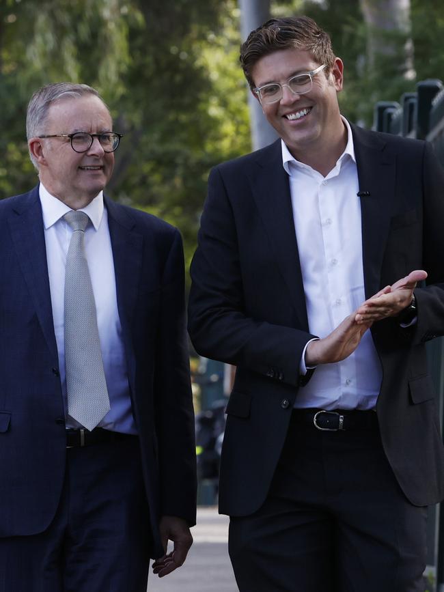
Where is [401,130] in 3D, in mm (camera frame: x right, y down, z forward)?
(996, -922, 12629)

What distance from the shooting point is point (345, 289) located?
6.87 meters

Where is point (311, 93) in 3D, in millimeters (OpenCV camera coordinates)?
(272, -619, 6936)

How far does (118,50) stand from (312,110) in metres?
27.9

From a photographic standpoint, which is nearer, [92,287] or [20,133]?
[92,287]

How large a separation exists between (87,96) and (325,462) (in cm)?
169

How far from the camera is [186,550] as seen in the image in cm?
796

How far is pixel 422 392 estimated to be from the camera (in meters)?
7.02

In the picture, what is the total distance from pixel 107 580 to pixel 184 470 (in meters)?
0.76

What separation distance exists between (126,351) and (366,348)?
0.91 metres

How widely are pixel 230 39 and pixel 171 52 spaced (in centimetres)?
785

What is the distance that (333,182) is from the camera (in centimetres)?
711

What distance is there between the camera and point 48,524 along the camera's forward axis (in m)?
7.20

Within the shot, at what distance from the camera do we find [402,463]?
6.84m

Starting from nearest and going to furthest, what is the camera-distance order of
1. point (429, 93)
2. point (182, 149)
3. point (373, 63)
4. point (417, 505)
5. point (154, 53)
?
point (417, 505), point (429, 93), point (373, 63), point (154, 53), point (182, 149)

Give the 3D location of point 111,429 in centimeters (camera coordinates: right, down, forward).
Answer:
(-36, 43, 736)

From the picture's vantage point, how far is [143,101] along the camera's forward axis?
42.2m

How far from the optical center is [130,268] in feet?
25.3

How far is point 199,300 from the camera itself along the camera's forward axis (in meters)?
7.27

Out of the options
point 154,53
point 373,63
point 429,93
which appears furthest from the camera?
point 154,53

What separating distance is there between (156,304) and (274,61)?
1193 millimetres

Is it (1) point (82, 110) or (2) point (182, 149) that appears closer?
(1) point (82, 110)

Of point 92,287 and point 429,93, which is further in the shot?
point 429,93
